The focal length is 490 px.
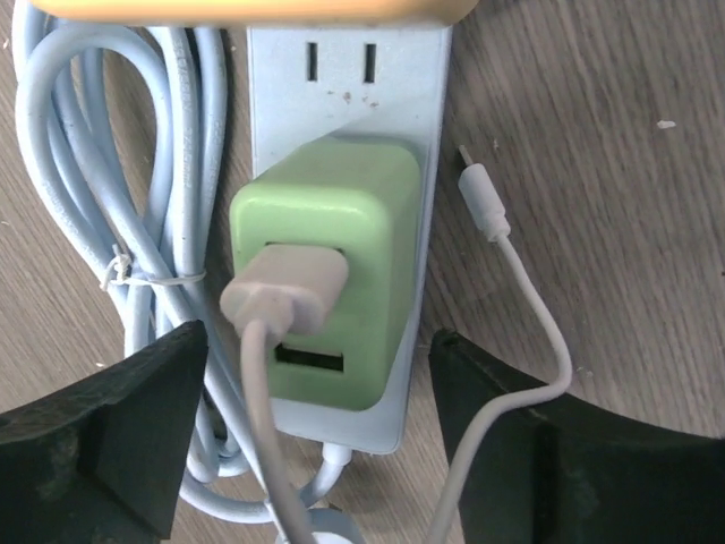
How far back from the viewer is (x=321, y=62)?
0.345 feet

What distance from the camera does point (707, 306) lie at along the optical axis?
134 mm

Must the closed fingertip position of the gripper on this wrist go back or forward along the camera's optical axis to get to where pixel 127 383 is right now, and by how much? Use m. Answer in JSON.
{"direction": "back", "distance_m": 0.056}

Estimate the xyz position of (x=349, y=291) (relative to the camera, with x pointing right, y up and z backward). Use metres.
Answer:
(-0.002, -0.003, -0.076)

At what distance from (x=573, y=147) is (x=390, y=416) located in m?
0.087

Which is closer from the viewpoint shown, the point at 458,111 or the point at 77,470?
the point at 77,470

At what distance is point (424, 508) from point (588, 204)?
4.99 inches

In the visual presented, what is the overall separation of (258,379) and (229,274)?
11.2cm

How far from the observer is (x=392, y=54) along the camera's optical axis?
10.2cm

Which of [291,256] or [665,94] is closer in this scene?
[291,256]

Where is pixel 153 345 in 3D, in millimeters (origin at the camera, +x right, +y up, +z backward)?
(-53, -19, -120)

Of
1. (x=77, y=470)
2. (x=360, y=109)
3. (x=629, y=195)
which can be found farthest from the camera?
(x=629, y=195)

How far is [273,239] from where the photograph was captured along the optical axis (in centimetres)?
7.5

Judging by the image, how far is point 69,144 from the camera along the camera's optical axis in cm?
13.5

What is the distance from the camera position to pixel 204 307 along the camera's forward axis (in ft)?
0.519

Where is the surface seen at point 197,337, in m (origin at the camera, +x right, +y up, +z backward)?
(-0.047, -0.019, -0.137)

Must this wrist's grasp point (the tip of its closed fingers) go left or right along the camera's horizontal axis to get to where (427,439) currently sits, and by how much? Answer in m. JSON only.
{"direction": "right", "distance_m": 0.037}

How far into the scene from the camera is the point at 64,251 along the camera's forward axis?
0.606ft

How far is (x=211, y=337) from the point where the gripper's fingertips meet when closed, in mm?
37

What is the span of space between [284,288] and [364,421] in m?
0.089

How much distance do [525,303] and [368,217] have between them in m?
0.090

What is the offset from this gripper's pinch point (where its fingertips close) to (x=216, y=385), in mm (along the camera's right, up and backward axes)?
(-34, -18, -10)

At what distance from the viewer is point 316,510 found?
17.1 cm

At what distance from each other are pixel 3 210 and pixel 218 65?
119 mm

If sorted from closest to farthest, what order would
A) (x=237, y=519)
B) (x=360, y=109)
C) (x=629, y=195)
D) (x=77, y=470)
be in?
(x=77, y=470) < (x=360, y=109) < (x=629, y=195) < (x=237, y=519)

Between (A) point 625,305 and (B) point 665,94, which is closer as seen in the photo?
(B) point 665,94

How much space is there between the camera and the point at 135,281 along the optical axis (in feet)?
0.488
